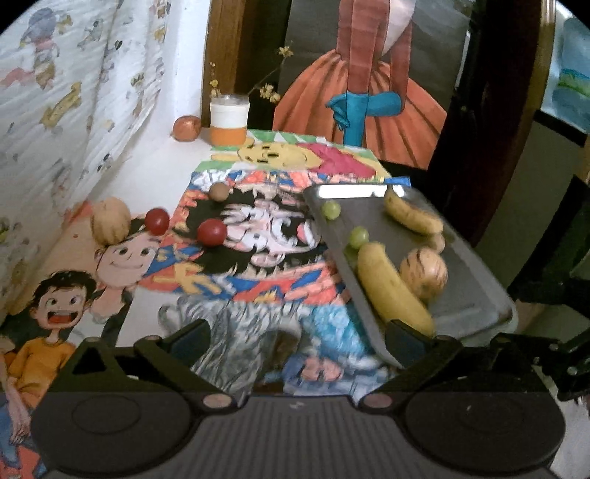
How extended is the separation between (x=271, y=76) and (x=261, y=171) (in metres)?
0.498

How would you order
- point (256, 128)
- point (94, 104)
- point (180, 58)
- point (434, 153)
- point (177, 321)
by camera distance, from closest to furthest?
point (177, 321), point (94, 104), point (180, 58), point (256, 128), point (434, 153)

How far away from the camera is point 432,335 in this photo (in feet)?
0.688

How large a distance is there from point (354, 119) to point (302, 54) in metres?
0.277

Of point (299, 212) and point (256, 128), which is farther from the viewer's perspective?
point (256, 128)

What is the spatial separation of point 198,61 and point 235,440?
0.697 meters

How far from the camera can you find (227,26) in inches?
17.23

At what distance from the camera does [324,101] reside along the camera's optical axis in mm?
771

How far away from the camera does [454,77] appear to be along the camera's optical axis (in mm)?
696

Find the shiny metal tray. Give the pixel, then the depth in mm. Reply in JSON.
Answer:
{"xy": [476, 295], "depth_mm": 283}

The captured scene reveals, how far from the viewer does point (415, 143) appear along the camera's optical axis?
2.873ft

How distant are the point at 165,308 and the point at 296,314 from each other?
0.114 metres

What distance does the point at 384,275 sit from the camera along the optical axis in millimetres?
249

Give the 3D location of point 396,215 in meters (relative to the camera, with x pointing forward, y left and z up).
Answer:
(0.374, -0.142, 0.058)

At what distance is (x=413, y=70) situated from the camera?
0.696 meters

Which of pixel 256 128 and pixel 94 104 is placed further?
pixel 256 128

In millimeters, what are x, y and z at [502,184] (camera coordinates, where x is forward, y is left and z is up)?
(691, -674, 237)

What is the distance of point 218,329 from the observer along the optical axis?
208mm
